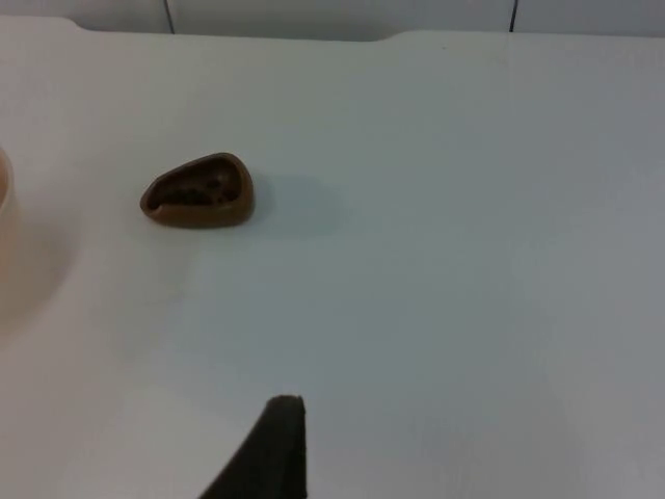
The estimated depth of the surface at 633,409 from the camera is 41.4 cm.
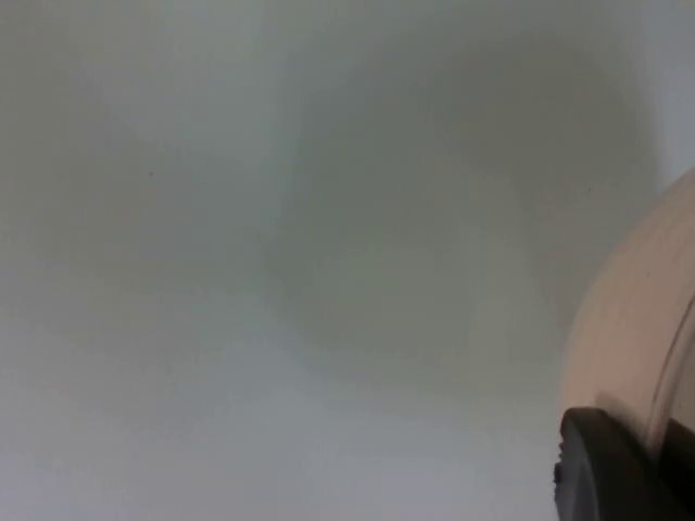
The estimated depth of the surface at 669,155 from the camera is 24.4 cm.
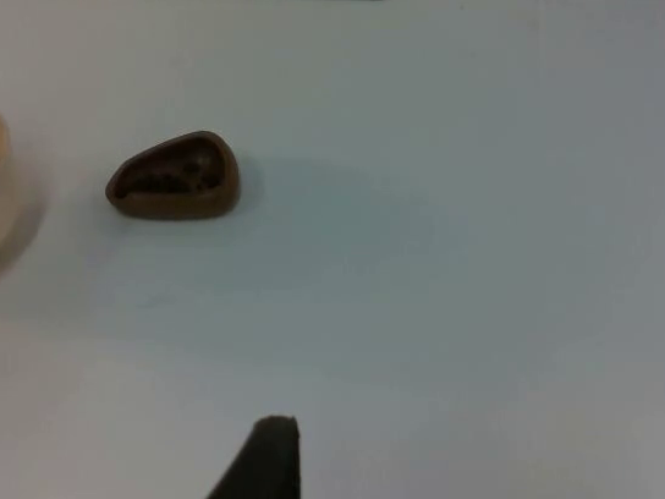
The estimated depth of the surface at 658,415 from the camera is 42.0 cm.
